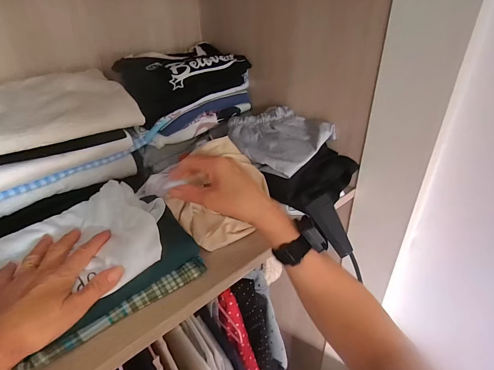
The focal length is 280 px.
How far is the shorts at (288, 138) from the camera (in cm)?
54.9
